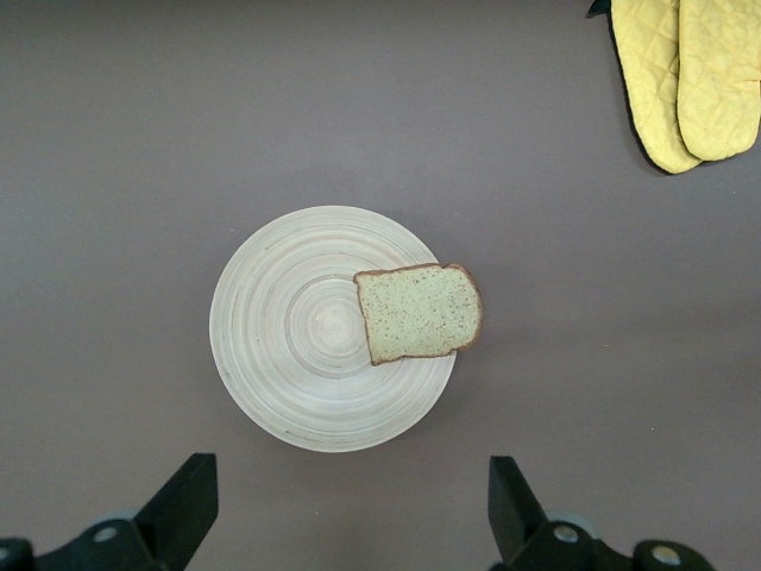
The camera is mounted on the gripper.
Question: I'm trying to figure out where the bread is compared to the tips of the gripper fingers. Can you give me x, y, z in mm? The axes follow the camera: x right, y down, z forward.
Answer: (54, -40, 371)

